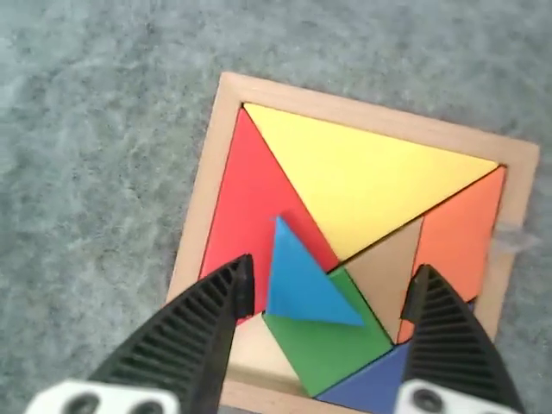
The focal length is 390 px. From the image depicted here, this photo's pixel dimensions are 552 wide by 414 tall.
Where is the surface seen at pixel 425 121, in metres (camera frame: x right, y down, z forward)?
(0.055, -0.034, 0.152)

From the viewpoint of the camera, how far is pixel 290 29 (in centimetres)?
16.0

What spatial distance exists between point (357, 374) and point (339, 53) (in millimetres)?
128

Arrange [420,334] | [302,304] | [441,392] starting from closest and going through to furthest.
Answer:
[441,392] < [420,334] < [302,304]

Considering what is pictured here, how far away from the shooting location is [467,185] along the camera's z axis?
0.497 ft

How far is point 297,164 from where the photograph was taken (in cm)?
15.3

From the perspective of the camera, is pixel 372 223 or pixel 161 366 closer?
pixel 161 366

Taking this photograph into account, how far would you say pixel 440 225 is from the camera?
15.1cm

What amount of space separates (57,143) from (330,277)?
0.404ft

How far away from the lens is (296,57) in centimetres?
16.0

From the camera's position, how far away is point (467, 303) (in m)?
0.152

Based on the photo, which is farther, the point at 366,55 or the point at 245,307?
the point at 366,55

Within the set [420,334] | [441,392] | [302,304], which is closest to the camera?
[441,392]

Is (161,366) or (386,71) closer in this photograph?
(161,366)

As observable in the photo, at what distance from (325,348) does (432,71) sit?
11.8cm

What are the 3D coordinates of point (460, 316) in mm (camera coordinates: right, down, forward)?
(45, 28, 101)

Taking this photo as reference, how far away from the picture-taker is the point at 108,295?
0.520 ft

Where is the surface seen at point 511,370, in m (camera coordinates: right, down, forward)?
(0.090, 0.065, 0.155)

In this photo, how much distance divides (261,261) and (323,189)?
1.48 inches

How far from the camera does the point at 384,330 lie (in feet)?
0.497

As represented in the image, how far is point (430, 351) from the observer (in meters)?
0.089

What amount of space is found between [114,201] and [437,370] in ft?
0.434

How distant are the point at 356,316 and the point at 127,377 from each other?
0.289ft
